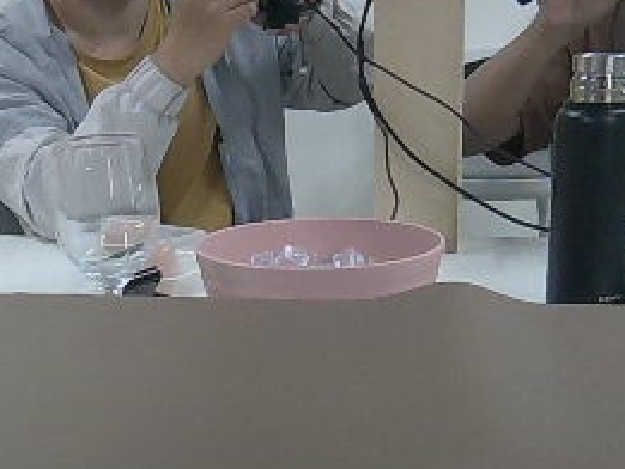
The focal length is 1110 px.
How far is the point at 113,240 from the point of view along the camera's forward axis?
2.565ft

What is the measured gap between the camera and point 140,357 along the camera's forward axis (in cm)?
58.0

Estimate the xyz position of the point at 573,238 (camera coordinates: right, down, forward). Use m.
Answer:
(0.218, 0.005, 0.974)

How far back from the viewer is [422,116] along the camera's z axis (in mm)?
1249

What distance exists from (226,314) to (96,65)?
1.004 metres

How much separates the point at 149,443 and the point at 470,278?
29.00 inches

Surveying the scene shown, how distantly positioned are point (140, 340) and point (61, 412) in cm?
11.3

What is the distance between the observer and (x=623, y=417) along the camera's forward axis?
489 mm

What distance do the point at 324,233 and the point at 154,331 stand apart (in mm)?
352

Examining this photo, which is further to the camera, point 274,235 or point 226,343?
point 274,235

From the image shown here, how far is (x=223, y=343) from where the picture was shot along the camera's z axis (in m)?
0.602

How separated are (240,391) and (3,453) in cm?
12.3

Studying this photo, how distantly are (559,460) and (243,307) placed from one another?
271 millimetres

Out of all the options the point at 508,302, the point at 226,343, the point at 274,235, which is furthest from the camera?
the point at 274,235

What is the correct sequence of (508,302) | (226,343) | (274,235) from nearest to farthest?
(226,343) → (508,302) → (274,235)

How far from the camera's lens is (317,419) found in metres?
0.488

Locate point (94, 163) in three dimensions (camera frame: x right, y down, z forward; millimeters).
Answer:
(-150, -49, 766)

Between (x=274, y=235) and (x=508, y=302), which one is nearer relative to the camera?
(x=508, y=302)

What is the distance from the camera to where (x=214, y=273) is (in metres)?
0.826

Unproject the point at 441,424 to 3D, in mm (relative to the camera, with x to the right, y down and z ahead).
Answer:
(55, 82, 481)

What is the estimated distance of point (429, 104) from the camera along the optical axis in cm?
124.8

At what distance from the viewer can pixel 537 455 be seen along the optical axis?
449 mm
